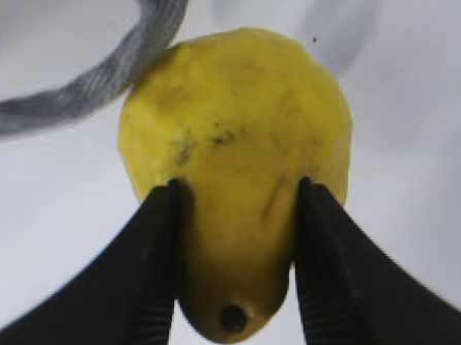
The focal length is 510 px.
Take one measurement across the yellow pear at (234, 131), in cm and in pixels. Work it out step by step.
Physical size: about 6.2 cm
Edge pixels: (195, 38), (290, 265)
Size in the image = sqrt((290 - 195)^2 + (265 - 38)^2) = 246 px
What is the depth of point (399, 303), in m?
0.072
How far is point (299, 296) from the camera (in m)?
0.113
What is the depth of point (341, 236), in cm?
9.2
